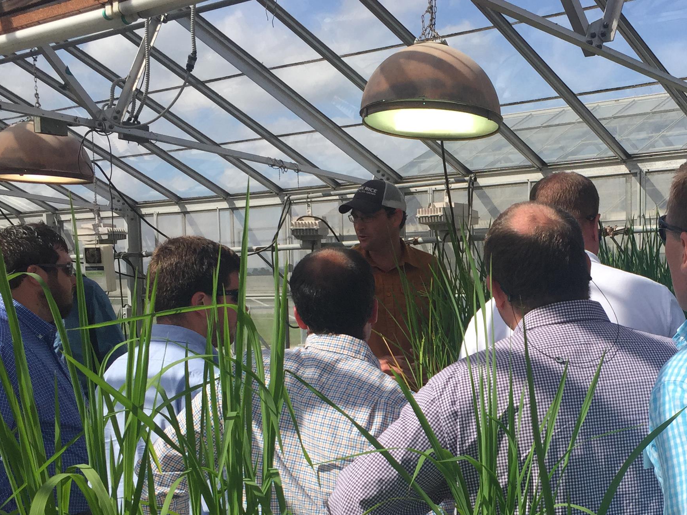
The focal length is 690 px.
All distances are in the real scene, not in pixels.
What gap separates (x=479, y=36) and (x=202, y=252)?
18.3ft

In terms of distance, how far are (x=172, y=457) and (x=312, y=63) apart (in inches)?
270

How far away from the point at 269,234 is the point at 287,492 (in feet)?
30.2

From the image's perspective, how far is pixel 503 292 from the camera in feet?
4.26

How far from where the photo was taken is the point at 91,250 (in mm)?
8143

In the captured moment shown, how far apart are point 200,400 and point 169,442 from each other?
2.49 ft

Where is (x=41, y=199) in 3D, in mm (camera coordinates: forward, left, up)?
(11424, 4924, 938)

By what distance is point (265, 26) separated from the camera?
732 cm

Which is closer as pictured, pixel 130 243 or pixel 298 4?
pixel 298 4

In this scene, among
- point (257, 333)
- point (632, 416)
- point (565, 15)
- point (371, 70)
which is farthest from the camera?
point (371, 70)

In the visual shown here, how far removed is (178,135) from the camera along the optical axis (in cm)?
938

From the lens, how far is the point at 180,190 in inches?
430

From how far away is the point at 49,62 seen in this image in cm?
707

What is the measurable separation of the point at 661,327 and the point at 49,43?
92.8 inches

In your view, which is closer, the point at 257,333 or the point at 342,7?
the point at 257,333

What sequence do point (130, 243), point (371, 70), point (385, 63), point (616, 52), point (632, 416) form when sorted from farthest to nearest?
point (130, 243), point (371, 70), point (616, 52), point (385, 63), point (632, 416)

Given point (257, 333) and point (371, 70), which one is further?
point (371, 70)

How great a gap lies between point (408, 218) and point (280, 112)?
7.19 ft

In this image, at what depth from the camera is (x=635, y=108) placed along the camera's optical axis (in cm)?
722

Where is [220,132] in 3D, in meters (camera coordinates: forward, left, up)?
(9.17, 1.62, 1.65)

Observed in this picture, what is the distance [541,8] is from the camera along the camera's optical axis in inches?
245

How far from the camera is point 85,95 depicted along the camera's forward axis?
24.2 ft

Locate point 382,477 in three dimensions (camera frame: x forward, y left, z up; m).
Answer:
(1.04, -0.06, -0.33)
